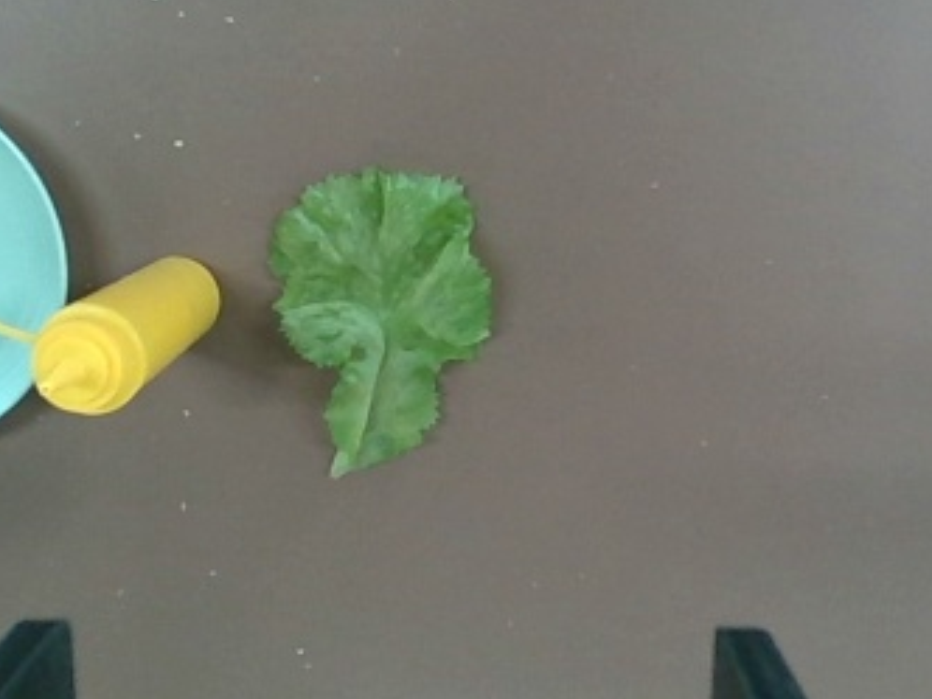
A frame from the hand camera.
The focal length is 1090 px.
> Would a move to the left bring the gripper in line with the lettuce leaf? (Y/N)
Y
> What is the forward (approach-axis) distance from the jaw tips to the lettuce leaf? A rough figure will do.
~16 inches
